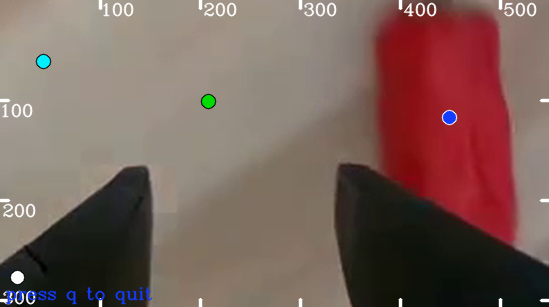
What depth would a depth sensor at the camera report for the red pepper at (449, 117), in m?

Around 0.214 meters.

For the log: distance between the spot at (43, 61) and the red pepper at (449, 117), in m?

That's roughly 0.135 meters.

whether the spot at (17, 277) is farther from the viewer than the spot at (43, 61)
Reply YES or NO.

NO

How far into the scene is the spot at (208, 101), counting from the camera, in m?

Around 0.229 meters.

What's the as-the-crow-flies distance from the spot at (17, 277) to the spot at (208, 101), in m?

Roughly 0.165 meters.

